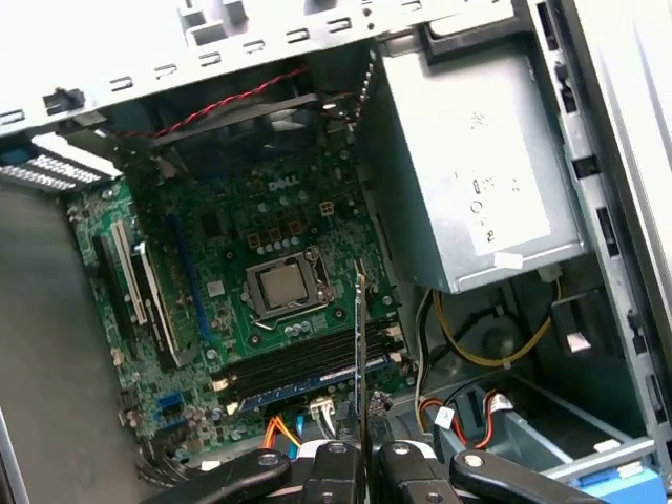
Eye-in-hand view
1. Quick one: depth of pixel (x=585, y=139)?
Roughly 8.4 in.
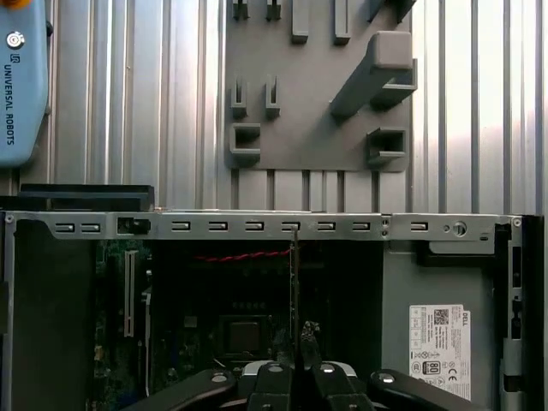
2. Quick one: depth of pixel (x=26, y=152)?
Roughly 13.1 in.
